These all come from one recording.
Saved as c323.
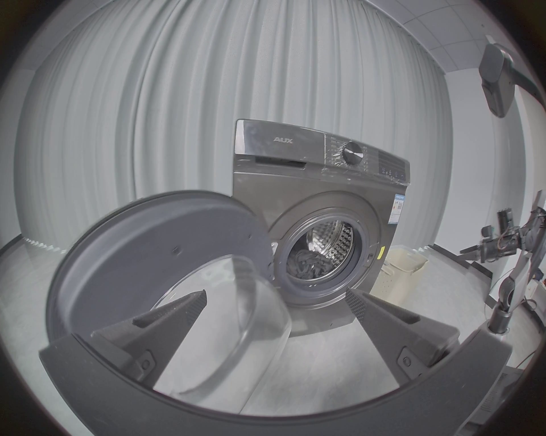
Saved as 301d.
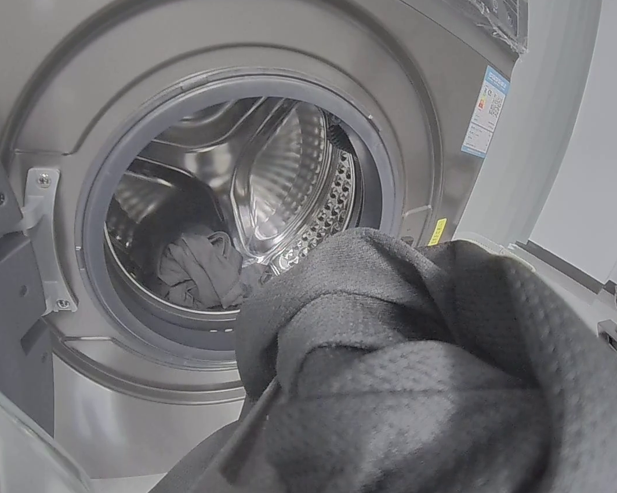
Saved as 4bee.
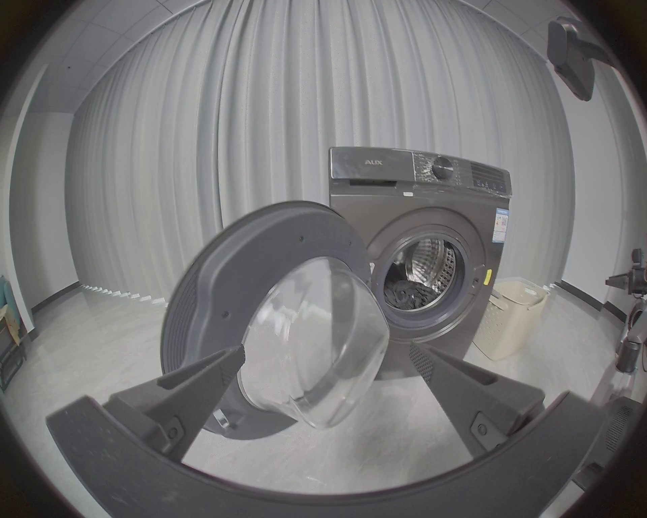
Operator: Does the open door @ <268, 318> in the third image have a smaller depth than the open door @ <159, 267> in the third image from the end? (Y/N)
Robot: N
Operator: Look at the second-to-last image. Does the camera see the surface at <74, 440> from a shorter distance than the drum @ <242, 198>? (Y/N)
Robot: Y
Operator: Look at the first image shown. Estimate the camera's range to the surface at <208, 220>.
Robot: 15.3 cm
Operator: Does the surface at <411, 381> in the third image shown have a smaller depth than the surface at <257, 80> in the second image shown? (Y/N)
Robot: N
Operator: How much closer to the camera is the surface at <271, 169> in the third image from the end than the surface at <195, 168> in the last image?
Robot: 50.4 cm
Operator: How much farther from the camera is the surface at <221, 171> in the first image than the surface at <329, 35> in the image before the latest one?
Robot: 59.2 cm
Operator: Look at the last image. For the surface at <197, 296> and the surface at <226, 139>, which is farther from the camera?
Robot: the surface at <226, 139>
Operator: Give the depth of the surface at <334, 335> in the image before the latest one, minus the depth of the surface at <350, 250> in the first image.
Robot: -44.9 cm
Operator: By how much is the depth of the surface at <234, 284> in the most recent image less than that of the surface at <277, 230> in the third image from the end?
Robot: 22.7 cm
